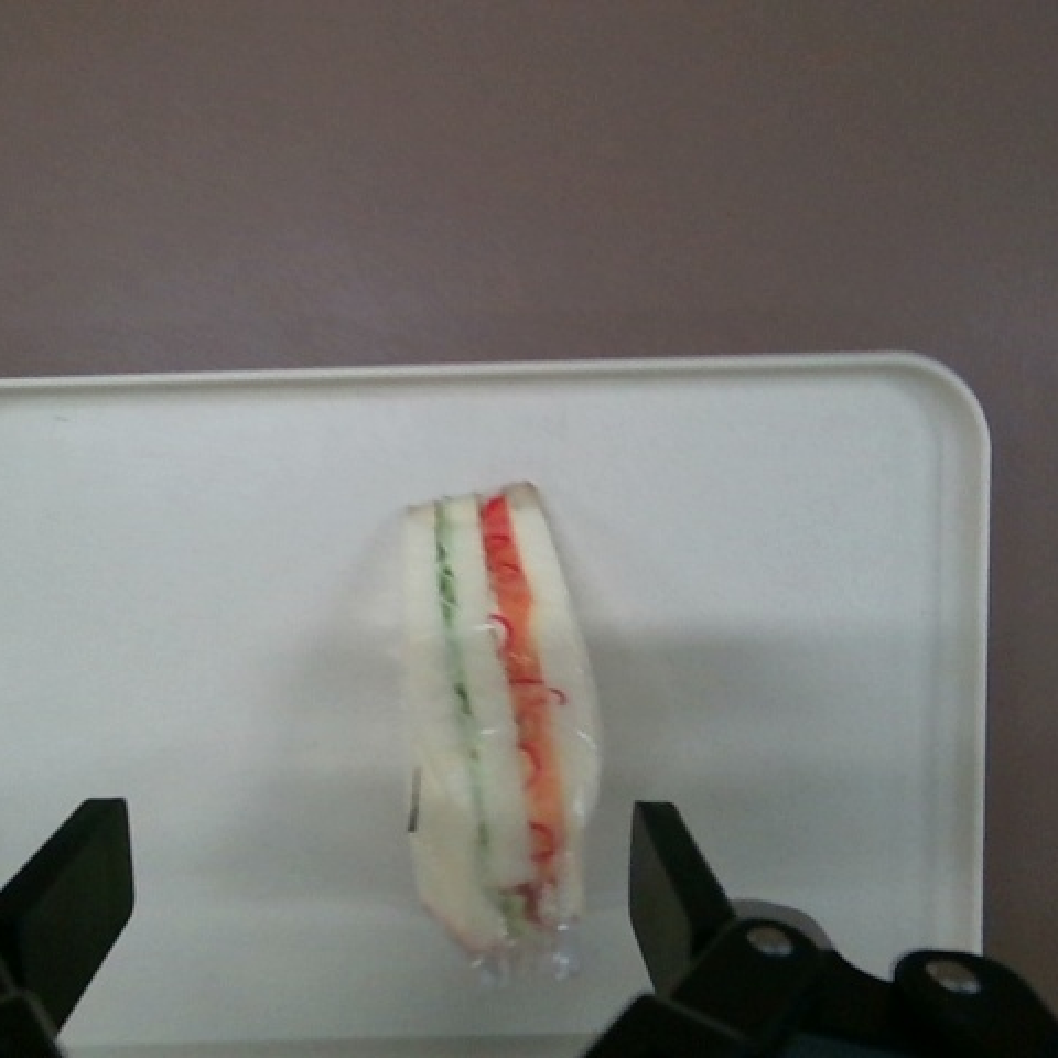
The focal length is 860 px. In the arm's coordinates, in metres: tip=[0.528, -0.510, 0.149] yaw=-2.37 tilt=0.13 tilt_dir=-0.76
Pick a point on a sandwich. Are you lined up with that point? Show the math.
Sandwich: pixel (490, 739)
Going straight down, the gripper lands at: (411, 703)
Gap right in the image ≈ 0.023 m
Gap up in the image ≈ -0.007 m
Image right, in the arm's axes = (cos(yaw), sin(yaw)) = (cos(-2.37), sin(-2.37)) = (-0.717, -0.697)
Image up, in the arm's axes = (-sin(yaw), cos(yaw)) = (0.697, -0.717)
Move = gap right × image right + gap up × image up = 0.023 × (-0.717, -0.697) + (-0.007) × (0.697, -0.717) = (-0.021, -0.011) m
Goal = tip + move = (0.528, -0.510) + (-0.021, -0.011) = (0.507, -0.521) m
Length of the move = √((-0.021)² + (-0.011)²) = 0.024 m
Lined up (within 0.02 m)? 0.024 ≥ 0.02, so no
